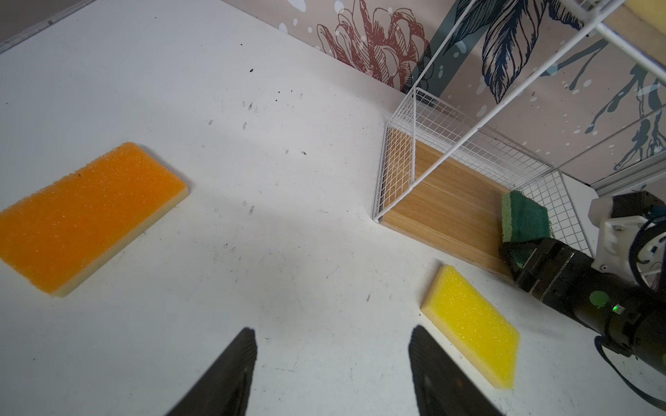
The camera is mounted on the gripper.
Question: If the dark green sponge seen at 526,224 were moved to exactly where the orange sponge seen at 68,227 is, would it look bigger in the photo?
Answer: yes

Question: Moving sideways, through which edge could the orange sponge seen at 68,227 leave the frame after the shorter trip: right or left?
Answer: left

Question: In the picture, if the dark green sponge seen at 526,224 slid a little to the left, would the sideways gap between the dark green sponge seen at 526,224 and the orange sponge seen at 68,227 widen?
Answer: no

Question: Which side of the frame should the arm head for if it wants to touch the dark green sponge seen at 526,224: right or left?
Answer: right

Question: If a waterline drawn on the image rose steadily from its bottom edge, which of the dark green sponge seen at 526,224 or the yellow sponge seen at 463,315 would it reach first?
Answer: the yellow sponge

